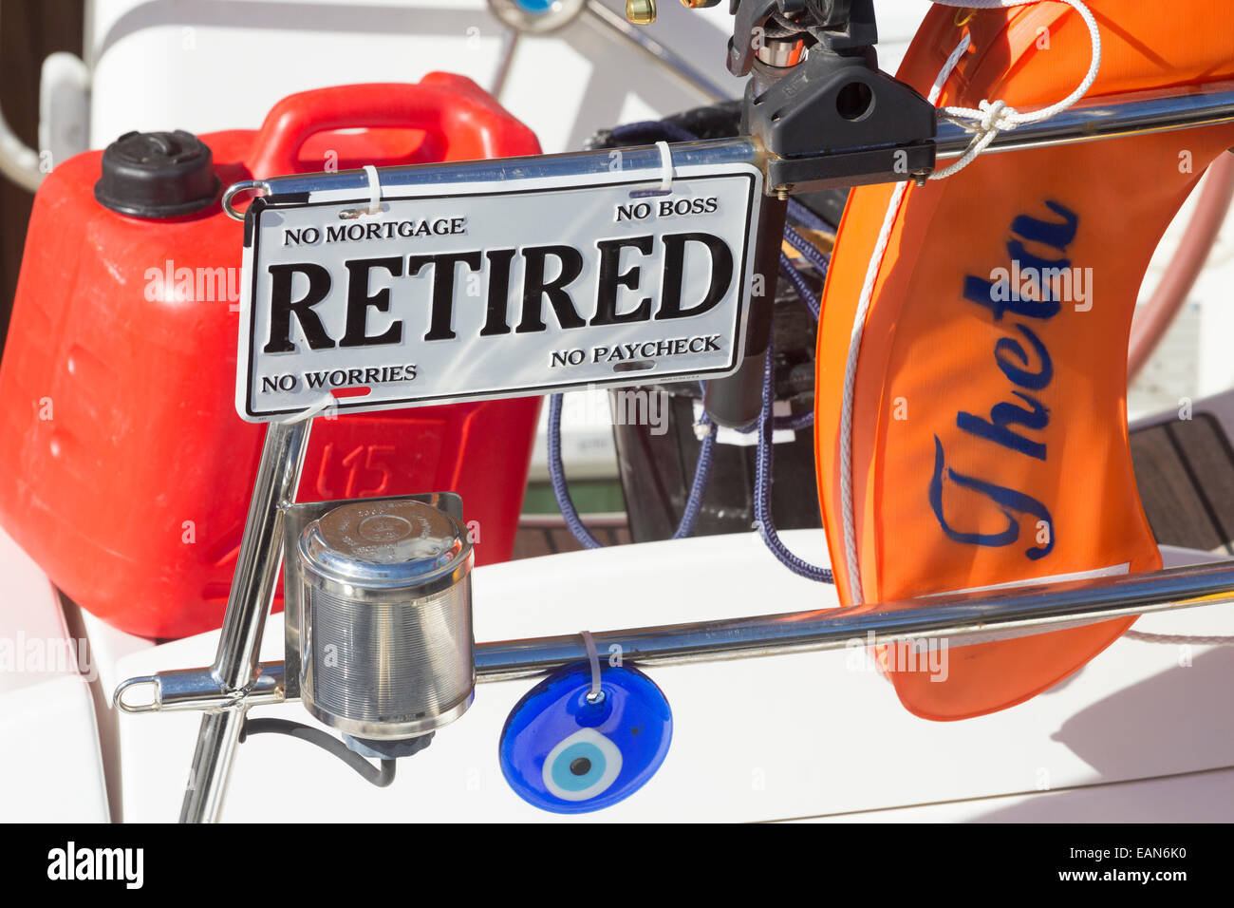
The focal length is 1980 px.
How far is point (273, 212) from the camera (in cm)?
100.5
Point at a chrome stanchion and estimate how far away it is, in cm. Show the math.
Location: (247, 616)
Endpoints: (198, 821), (291, 424)
Size in pixels = √((291 - 198)² + (821 - 424)²) = 408 px
Actual size ≈ 22.9 cm
Distance = focal length × actual size / size in pixels = 1980 × 22.9 / 408 = 111.1 cm
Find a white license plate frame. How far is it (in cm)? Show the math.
Location: (469, 307)
Endpoints: (243, 317), (751, 258)
Size in pixels = √((751 - 243)² + (317 - 258)²) = 511 px
Actual size ≈ 27.4 cm
Distance = focal length × actual size / size in pixels = 1980 × 27.4 / 511 = 106.2 cm
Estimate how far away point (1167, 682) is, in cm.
155.7
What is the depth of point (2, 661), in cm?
159.5
